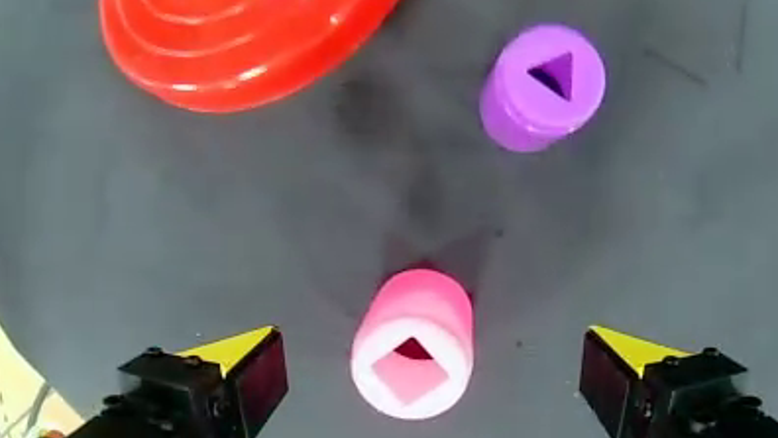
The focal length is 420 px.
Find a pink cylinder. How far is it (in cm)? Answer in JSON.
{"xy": [413, 340], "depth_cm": 11.5}
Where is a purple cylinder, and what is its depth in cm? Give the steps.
Pixel: (543, 93)
Endpoints: (501, 52), (578, 128)
Span in pixels = sqrt((578 - 501)^2 + (128 - 52)^2) = 108 px
True span ≈ 2.9 cm
Distance from the camera = focal length * true span / span in pixels = 420 * 2.9 / 108 = 11.3 cm
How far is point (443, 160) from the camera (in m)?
0.161
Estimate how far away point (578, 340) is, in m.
0.160
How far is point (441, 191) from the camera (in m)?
0.161
